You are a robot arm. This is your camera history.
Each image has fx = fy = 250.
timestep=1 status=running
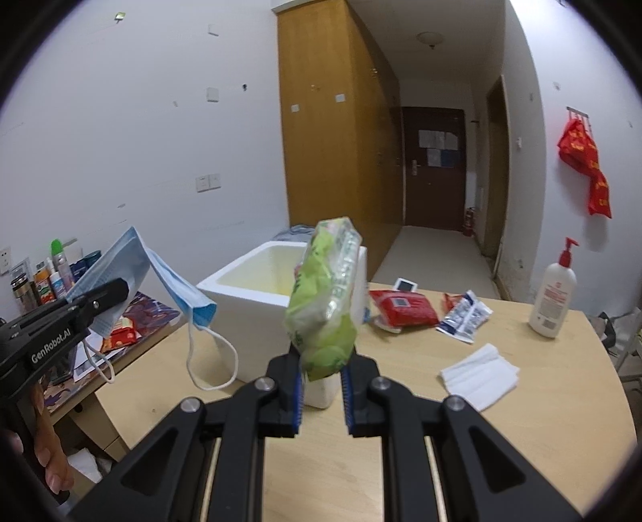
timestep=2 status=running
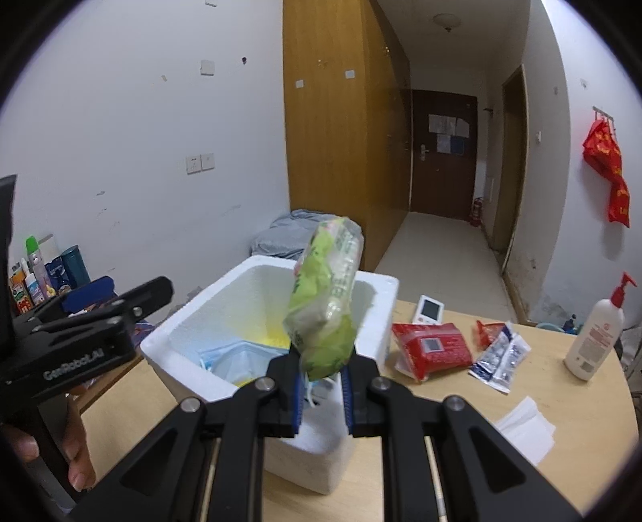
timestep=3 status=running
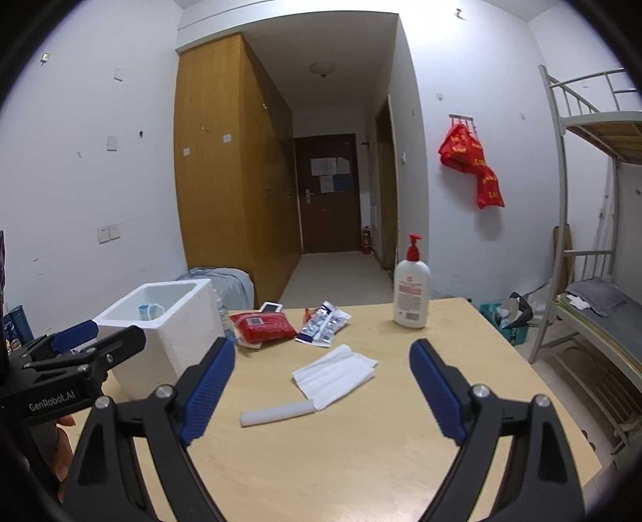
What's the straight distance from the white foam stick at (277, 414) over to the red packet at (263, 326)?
Roughly 198 mm.
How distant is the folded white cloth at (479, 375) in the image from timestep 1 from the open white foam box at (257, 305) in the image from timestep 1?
Roughly 332 mm.
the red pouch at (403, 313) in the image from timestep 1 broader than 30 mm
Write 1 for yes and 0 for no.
1
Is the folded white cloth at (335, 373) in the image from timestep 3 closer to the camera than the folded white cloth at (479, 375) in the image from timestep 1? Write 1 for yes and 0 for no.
0
